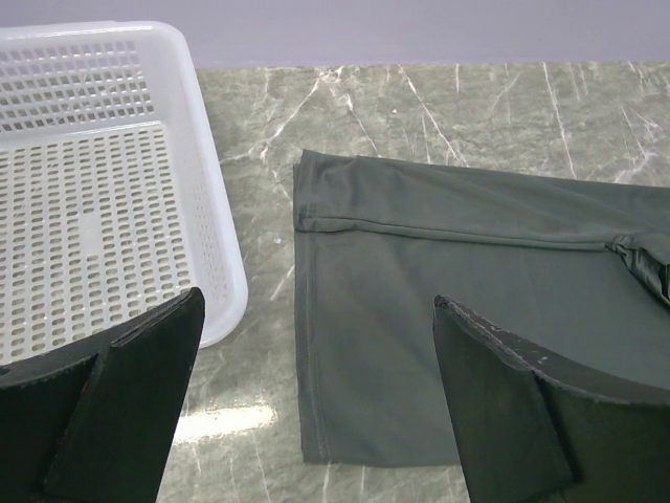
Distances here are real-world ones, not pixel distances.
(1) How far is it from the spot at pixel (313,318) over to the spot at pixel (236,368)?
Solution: 0.084 meters.
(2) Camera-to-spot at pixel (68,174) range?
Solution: 0.434 meters.
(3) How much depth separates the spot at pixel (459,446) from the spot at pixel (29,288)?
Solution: 0.253 meters.
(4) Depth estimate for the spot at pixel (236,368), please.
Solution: 0.364 meters.
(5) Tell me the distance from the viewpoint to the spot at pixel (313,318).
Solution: 0.394 meters.
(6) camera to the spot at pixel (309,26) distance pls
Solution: 0.526 meters.
